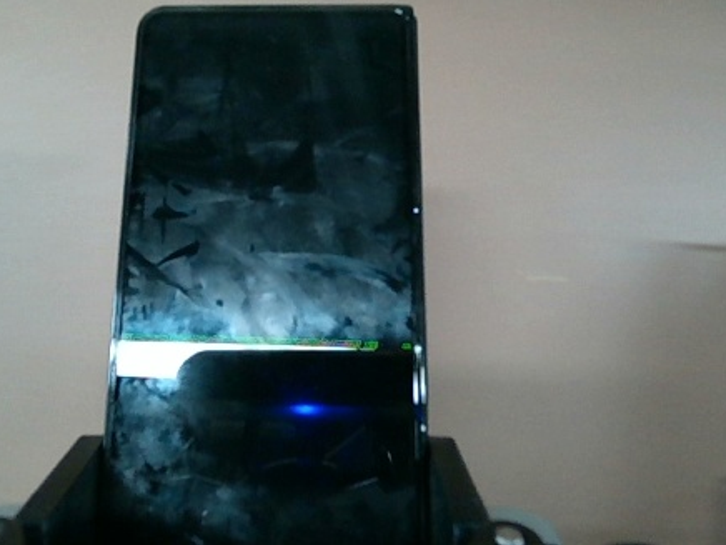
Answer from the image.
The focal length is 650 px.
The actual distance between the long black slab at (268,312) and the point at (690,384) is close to 0.298 metres.
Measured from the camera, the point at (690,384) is 0.365 metres away.
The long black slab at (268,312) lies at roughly 0.148 metres from the camera.
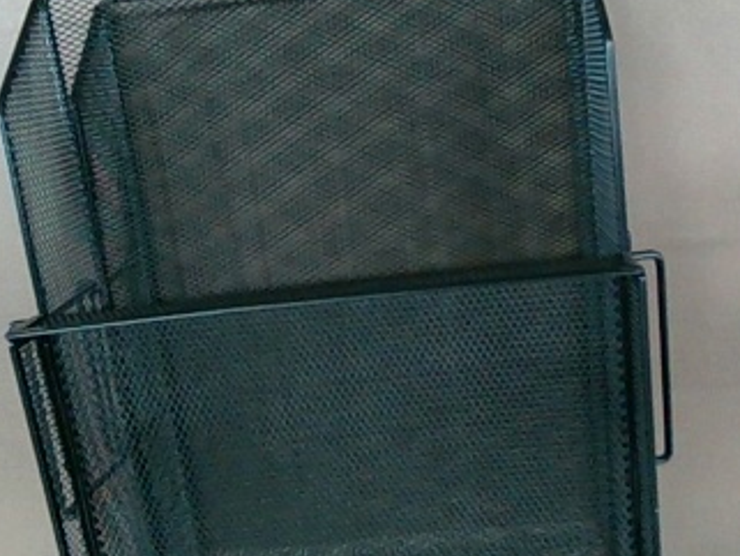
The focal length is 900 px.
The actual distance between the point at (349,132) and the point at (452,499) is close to 0.217 metres.
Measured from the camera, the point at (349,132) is 0.473 metres away.
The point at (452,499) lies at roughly 0.514 metres from the camera.
